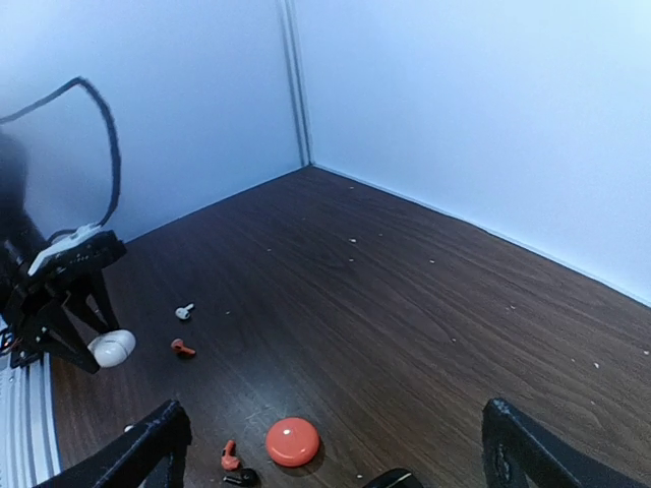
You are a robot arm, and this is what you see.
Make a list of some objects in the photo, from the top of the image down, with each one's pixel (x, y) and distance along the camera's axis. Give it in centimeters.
1. small white plastic part: [86, 232], 23.0 cm
2. small white plastic part: [183, 313], 44.4 cm
3. small red plastic part: [177, 346], 38.8 cm
4. red round button: [292, 442], 27.0 cm
5. small red plastic part: [229, 462], 26.1 cm

